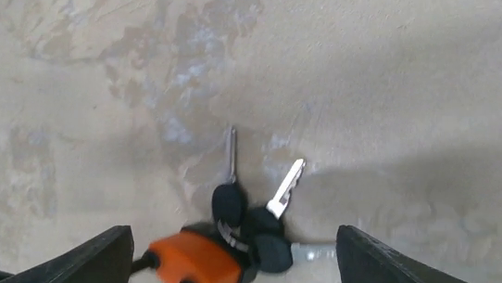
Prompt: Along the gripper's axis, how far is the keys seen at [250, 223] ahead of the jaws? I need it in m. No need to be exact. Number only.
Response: 0.04

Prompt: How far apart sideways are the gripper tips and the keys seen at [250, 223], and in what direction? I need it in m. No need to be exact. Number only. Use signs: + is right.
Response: 0.01

